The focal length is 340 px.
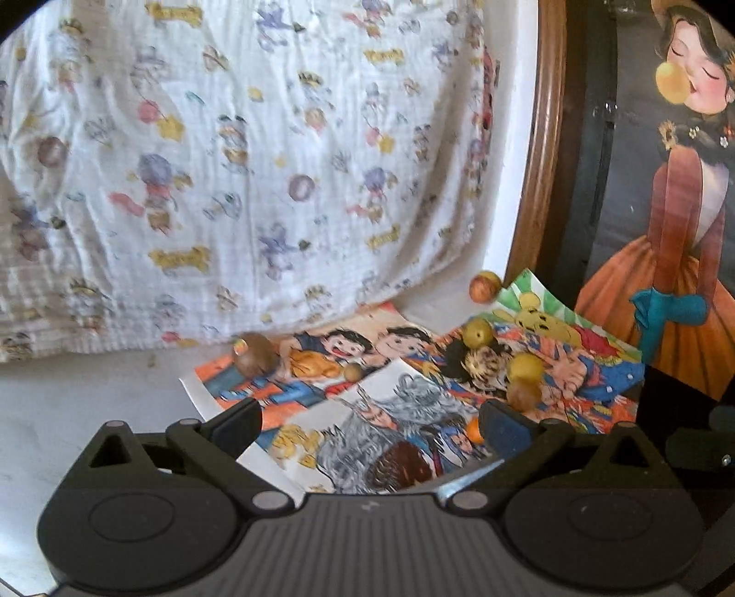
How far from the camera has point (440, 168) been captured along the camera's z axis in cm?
58.8

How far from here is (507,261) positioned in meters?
0.820

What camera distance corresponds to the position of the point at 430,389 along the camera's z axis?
1.499ft

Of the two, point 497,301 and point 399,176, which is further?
point 497,301

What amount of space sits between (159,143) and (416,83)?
1.267 feet

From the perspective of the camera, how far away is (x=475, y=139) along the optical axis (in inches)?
23.74

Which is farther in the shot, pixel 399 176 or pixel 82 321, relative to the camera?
pixel 399 176

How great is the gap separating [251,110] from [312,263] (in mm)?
221

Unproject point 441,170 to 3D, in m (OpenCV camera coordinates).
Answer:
(0.133, -0.281, 0.590)

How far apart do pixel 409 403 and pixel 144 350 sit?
35.1cm

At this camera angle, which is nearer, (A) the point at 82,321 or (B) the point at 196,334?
(A) the point at 82,321

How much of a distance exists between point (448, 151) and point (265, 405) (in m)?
0.538

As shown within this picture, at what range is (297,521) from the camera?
0.177 ft

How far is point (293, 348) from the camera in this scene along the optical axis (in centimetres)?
50.5

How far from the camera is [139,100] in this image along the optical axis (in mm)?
232

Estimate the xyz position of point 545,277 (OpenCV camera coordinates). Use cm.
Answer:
(49.1, -11.9, 87.1)

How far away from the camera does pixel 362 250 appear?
0.512 m
